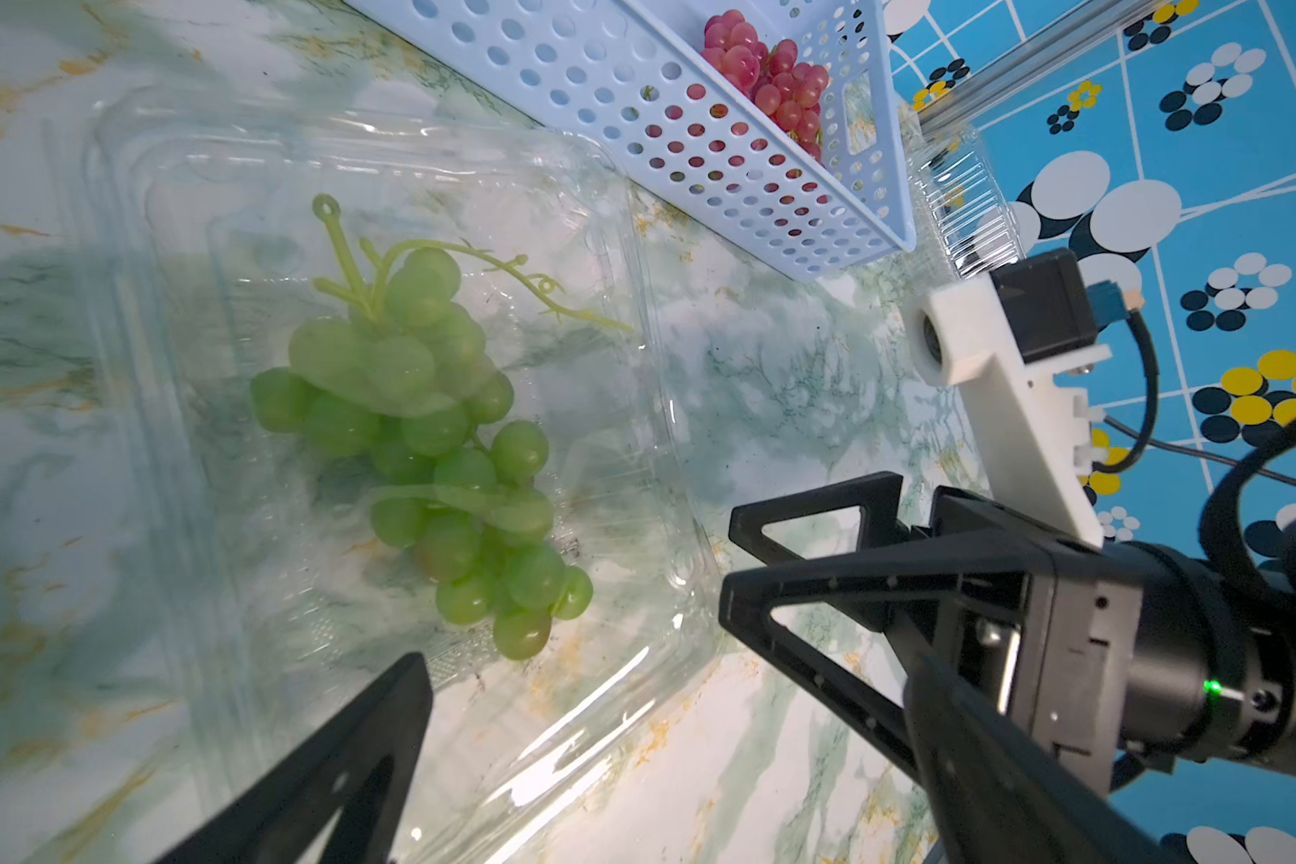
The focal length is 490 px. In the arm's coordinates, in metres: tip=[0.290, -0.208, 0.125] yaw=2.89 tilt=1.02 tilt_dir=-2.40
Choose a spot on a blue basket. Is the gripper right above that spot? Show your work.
Blue basket: at (594, 64)
Going straight down, the gripper lands at: (450, 636)
Gap right in the image ≈ 0.011 m
Gap up in the image ≈ 0.215 m
Image right, in the arm's axes = (cos(yaw), sin(yaw)) = (cos(2.89), sin(2.89)) = (-0.969, 0.249)
Image up, in the arm's axes = (-sin(yaw), cos(yaw)) = (-0.249, -0.969)
Move = gap right × image right + gap up × image up = 0.011 × (-0.969, 0.249) + 0.215 × (-0.249, -0.969) = (-0.064, -0.206) m
Goal = tip + move = (0.290, -0.208) + (-0.064, -0.206) = (0.226, -0.414) m
Length of the move = √((-0.064)² + (-0.206)²) = 0.216 m
Lined up (within 0.02 m)? 0.216 ≥ 0.02, so no
